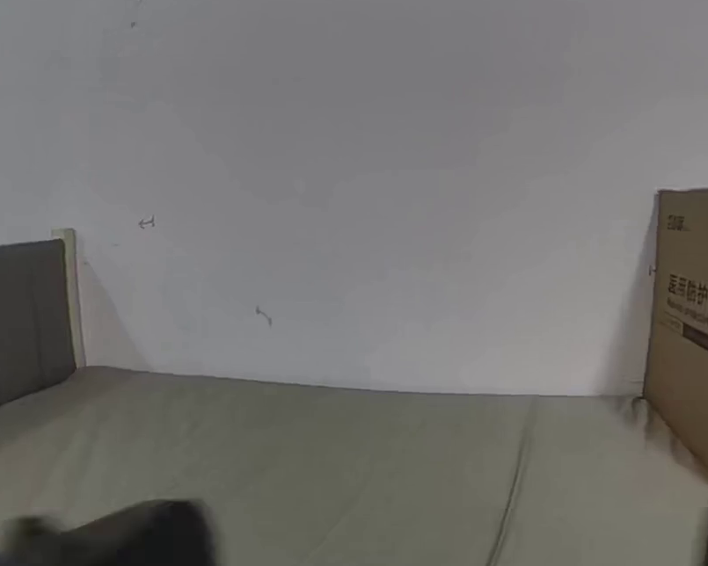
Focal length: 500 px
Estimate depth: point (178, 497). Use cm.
Roughly 68.0 centimetres
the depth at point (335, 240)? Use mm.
Roughly 1148 millimetres
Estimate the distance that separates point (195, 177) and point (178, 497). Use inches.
Roughly 30.8 inches
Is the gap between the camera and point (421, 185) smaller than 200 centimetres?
Yes
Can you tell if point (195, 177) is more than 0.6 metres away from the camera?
Yes
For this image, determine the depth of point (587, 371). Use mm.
Roughly 1067 millimetres
